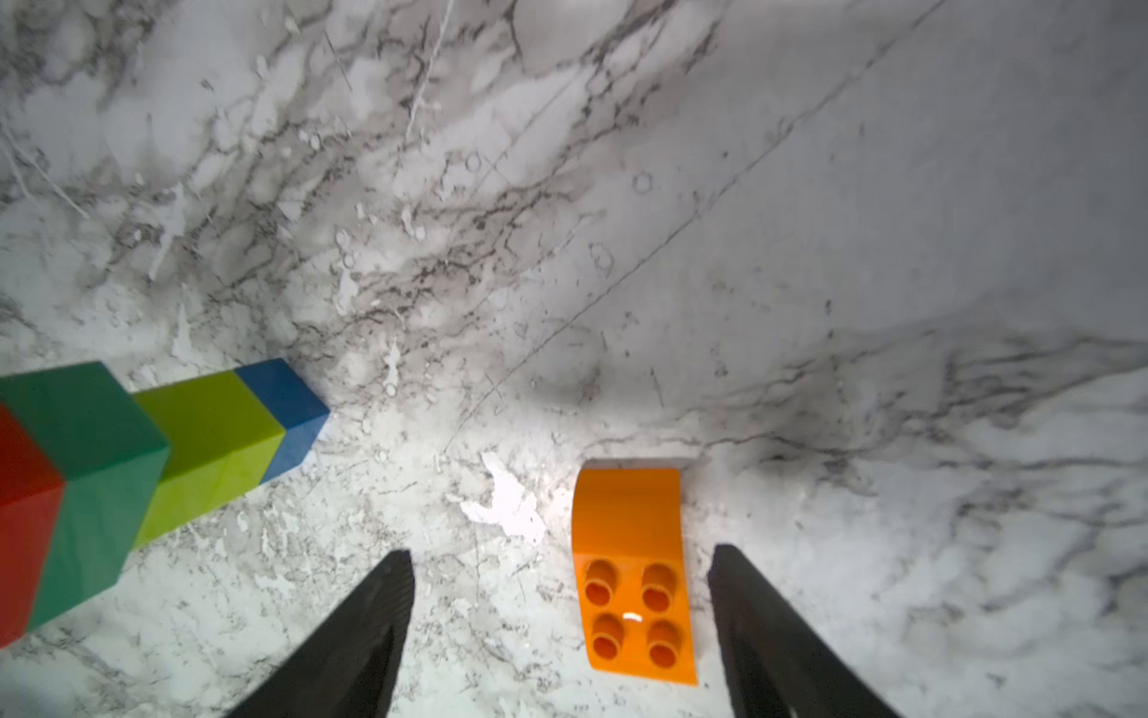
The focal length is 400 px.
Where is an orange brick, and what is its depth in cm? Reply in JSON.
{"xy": [628, 502], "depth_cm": 12.1}
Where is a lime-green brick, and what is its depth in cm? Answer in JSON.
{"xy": [225, 435], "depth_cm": 13.4}
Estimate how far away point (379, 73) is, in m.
0.135
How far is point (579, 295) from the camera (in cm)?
12.8
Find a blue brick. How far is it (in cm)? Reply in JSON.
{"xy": [272, 382], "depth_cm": 15.9}
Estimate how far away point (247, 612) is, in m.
0.208
